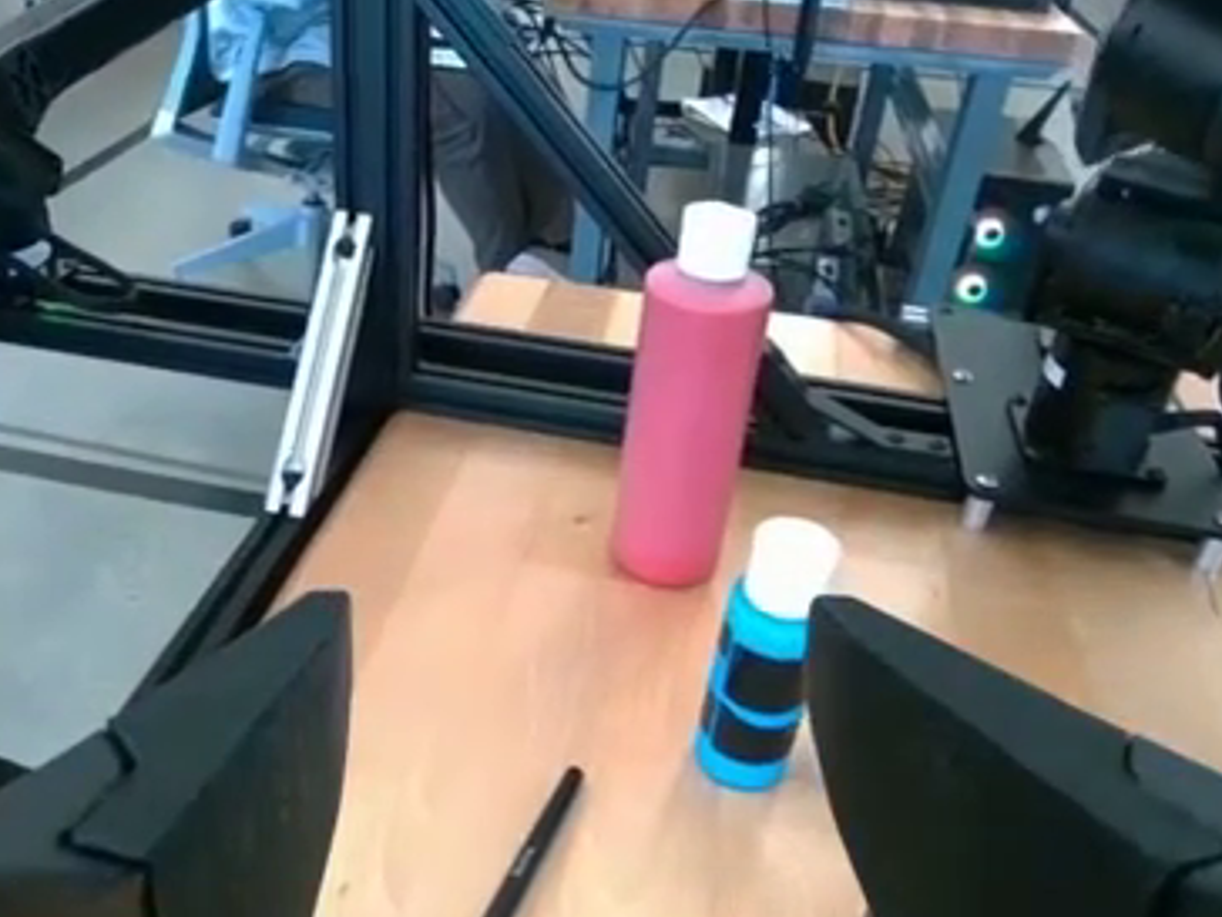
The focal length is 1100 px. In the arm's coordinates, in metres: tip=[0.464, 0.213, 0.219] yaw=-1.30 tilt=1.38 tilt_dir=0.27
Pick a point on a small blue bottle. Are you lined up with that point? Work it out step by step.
Small blue bottle: pixel (763, 653)
Going straight down, the gripper lands: below the image
Offset right in the image ≈ 0.081 m
Offset up in the image ≈ 0.183 m
Image right, in the arm's axes = (cos(yaw), sin(yaw)) = (cos(-1.30), sin(-1.30)) = (0.267, -0.964)
Image up, in the arm's axes = (-sin(yaw), cos(yaw)) = (0.964, 0.267)
Move = offset right × image right + offset up × image up = 0.081 × (0.267, -0.964) + 0.183 × (0.964, 0.267) = (0.198, -0.029) m
Goal = tip + move = (0.464, 0.213) + (0.198, -0.029) = (0.662, 0.184) m
Distance to move = √(0.198² + (-0.029)²) = 0.200 m
Lined up (within 0.02 m)? 0.200 ≥ 0.02, so no
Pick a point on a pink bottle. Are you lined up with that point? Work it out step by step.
Pink bottle: pixel (693, 421)
Going straight down, the gripper lands: below the image
Offset right in the image ≈ 0.072 m
Offset up in the image ≈ 0.292 m
Image right, in the arm's axes = (cos(yaw), sin(yaw)) = (cos(-1.30), sin(-1.30)) = (0.267, -0.964)
Image up, in the arm's axes = (-sin(yaw), cos(yaw)) = (0.964, 0.267)
Move = offset right × image right + offset up × image up = 0.072 × (0.267, -0.964) + 0.292 × (0.964, 0.267) = (0.301, 0.009) m
Goal = tip + move = (0.464, 0.213) + (0.301, 0.009) = (0.765, 0.222) m
Distance to move = √(0.301² + 0.009²) = 0.301 m
Lined up (within 0.02 m)? 0.301 ≥ 0.02, so no
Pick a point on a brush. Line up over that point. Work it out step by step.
Brush: pixel (501, 908)
Going straight down, the gripper lands: below the image
Offset right in the image ≈ -0.002 m
Offset up in the image ≈ 0.130 m
Image right, in the arm's axes = (cos(yaw), sin(yaw)) = (cos(-1.30), sin(-1.30)) = (0.267, -0.964)
Image up, in the arm's axes = (-sin(yaw), cos(yaw)) = (0.964, 0.267)
Move = offset right × image right + offset up × image up = -0.002 × (0.267, -0.964) + 0.130 × (0.964, 0.267) = (0.125, 0.037) m
Goal = tip + move = (0.464, 0.213) + (0.125, 0.037) = (0.589, 0.250) m
Distance to move = √(0.125² + 0.037²) = 0.130 m
Lined up before moving (within 0.02 m)? 0.130 ≥ 0.02, so no
